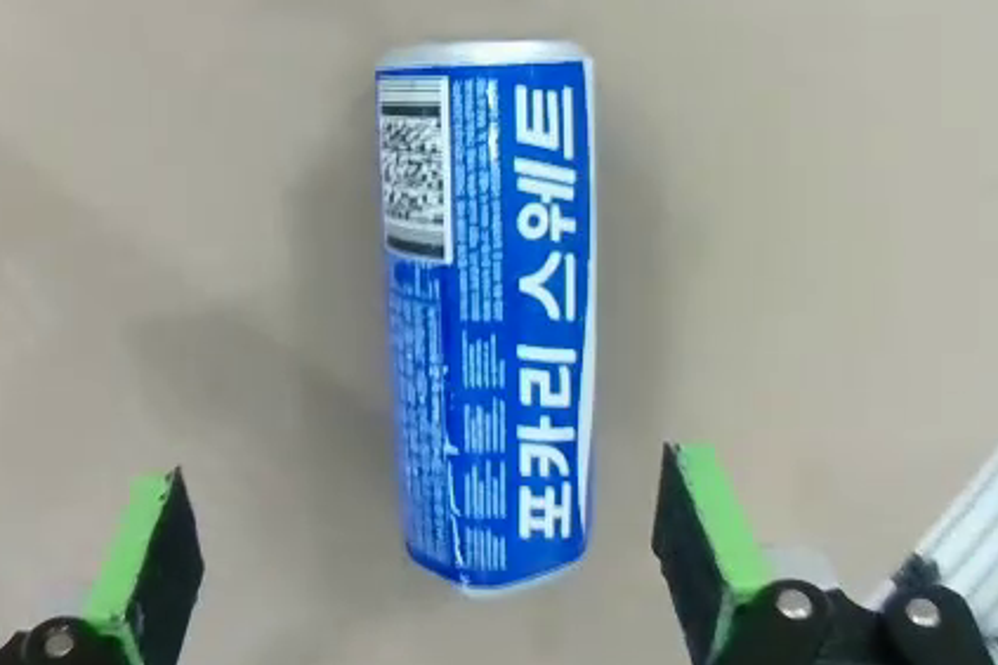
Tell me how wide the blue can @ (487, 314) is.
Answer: 1.9 inches
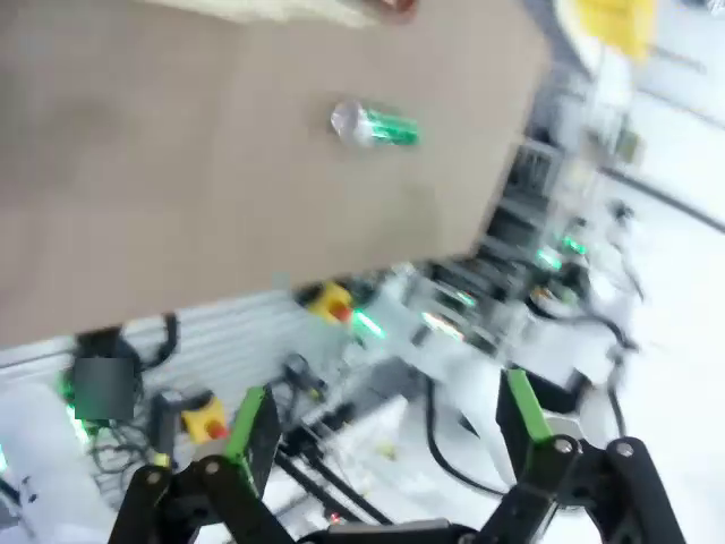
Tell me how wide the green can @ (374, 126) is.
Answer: 1.9 inches
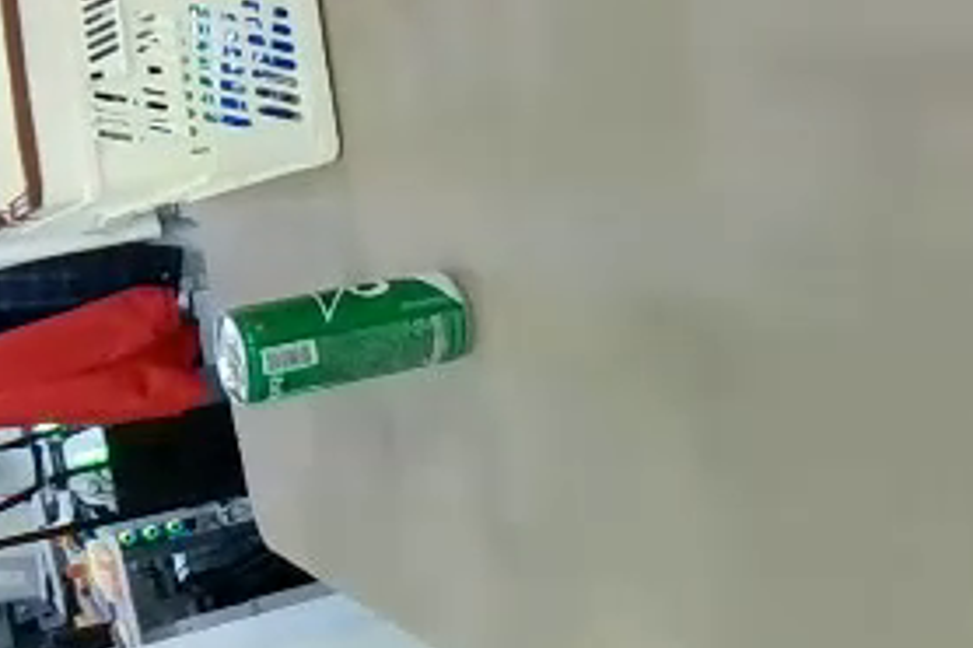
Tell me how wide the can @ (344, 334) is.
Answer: 2.0 inches
